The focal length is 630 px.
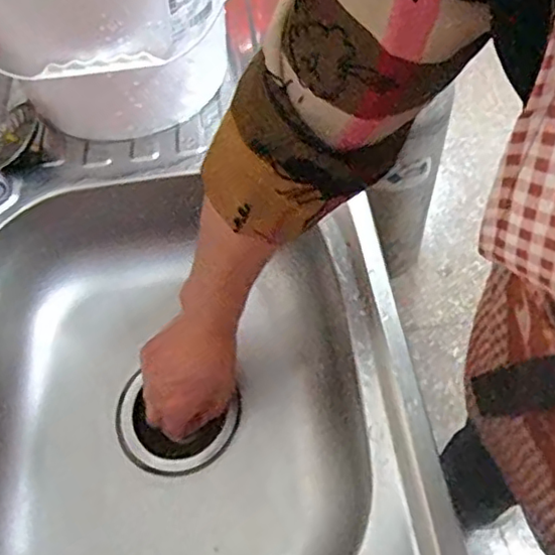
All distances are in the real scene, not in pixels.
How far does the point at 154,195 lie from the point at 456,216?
3.184ft

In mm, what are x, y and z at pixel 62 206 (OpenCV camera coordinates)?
(-207, -69, 592)

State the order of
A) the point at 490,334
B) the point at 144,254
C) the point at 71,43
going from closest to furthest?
1. the point at 71,43
2. the point at 490,334
3. the point at 144,254

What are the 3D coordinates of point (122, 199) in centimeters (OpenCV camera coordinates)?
(-15.5, -7.8, 61.2)

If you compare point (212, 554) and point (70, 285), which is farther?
point (70, 285)

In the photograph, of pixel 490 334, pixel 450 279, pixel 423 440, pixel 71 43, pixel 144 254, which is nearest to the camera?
pixel 423 440

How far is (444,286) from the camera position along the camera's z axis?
1.367m

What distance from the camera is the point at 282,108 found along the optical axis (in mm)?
340

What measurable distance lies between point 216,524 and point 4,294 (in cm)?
27.4

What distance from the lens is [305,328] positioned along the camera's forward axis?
60.2cm

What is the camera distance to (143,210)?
62.5 cm

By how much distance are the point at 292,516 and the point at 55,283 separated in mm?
302

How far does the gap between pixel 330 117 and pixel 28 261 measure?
14.81 inches

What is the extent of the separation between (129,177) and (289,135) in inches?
11.16

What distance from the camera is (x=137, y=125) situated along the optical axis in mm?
596

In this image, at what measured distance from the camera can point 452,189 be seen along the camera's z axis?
142.7 centimetres

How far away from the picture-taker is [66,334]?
616mm

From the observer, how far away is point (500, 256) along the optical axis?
23.7cm

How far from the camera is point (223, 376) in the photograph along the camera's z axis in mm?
534

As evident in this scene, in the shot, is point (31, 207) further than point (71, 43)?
Yes

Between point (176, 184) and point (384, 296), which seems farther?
point (176, 184)

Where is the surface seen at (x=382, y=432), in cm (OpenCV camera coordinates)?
(7.1, 10.4, 45.3)

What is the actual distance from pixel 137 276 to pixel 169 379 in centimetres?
14.9
